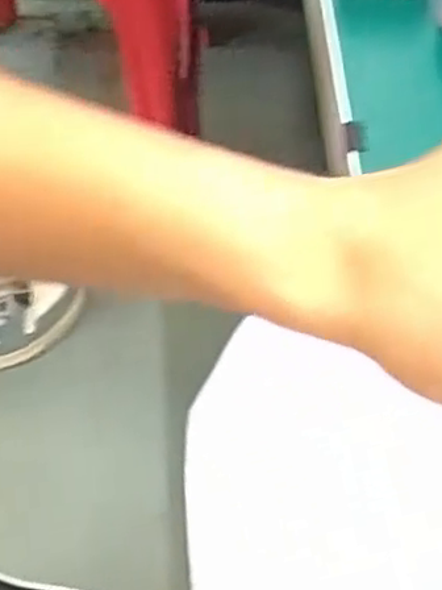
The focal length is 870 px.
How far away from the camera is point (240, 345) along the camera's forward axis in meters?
0.371

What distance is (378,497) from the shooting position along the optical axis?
34.6 cm

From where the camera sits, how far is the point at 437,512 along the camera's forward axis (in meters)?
0.338

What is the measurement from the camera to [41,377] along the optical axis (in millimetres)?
1080

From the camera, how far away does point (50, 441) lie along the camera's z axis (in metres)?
1.073

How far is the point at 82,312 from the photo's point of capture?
1073 millimetres

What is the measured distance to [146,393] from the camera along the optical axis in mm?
1070

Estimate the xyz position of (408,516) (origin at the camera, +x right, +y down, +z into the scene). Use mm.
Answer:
(73, 86, 341)

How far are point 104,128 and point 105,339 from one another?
86.6 centimetres

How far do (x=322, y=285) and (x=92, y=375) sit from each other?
36.34 inches

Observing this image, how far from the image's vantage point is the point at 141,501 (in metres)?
1.054

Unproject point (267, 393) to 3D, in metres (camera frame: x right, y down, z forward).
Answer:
(0.020, 0.041, 0.366)

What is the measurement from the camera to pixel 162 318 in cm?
105.9

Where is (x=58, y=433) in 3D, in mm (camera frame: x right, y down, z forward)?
(-198, 169, 1075)
